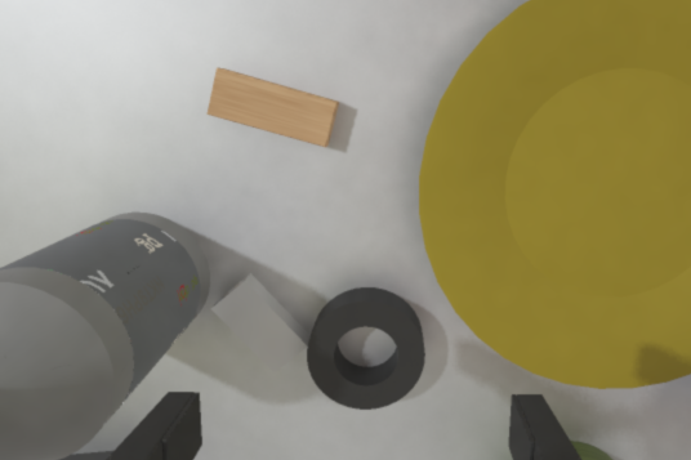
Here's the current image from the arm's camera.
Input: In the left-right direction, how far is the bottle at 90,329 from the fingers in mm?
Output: 89 mm to the left
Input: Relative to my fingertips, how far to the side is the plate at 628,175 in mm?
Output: 127 mm to the right
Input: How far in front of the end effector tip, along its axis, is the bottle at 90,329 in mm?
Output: approximately 31 mm
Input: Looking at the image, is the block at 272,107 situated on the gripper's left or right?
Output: left
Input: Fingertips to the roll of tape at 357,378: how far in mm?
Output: approximately 132 mm
